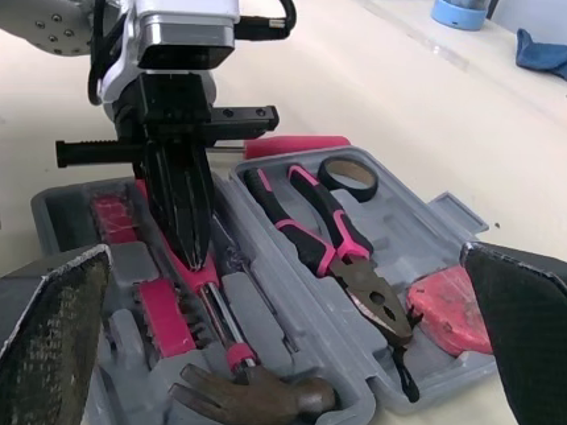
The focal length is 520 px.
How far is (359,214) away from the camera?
1.148 ft

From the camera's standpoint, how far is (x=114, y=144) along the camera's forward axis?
273 millimetres

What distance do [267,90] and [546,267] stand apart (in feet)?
1.550

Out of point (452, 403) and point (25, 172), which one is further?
point (25, 172)

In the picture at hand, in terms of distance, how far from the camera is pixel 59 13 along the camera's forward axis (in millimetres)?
296

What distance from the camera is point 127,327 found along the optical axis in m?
0.242

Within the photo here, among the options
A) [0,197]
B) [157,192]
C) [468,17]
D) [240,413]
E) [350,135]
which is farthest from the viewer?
[468,17]

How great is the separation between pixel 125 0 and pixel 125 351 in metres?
0.184

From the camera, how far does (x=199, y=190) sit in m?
0.274

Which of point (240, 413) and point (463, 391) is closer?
point (240, 413)

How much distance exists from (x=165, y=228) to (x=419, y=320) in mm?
145

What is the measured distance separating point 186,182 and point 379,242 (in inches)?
5.36

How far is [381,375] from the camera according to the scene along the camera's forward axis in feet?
0.810

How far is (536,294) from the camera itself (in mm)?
82

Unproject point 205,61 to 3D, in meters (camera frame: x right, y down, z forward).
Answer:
(-0.038, -0.072, 0.247)

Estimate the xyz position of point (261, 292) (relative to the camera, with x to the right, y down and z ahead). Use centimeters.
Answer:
(-1.3, 4.3, 28.4)

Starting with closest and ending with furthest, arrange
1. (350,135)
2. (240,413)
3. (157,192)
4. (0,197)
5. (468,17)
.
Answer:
(240,413)
(157,192)
(0,197)
(350,135)
(468,17)

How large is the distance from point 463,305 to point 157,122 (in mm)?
191

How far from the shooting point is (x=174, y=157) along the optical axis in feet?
0.889

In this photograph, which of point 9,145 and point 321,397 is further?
point 9,145

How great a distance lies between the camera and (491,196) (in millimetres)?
467

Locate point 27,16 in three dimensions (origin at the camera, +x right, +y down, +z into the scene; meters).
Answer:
(-0.151, -0.116, 0.297)

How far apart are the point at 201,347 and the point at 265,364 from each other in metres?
0.032
